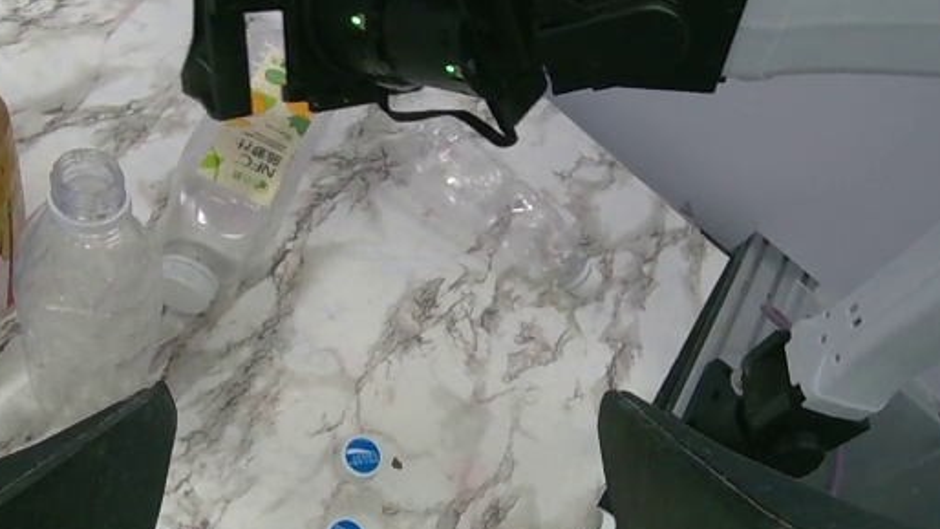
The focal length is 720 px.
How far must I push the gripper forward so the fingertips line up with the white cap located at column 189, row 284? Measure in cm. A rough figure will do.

Estimated 25cm.

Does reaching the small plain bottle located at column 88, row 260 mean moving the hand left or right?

I'm going with left.

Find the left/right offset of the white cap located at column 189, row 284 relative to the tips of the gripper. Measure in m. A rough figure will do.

About 0.15m to the left, I think.

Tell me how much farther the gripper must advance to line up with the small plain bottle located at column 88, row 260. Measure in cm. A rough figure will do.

13cm ahead.

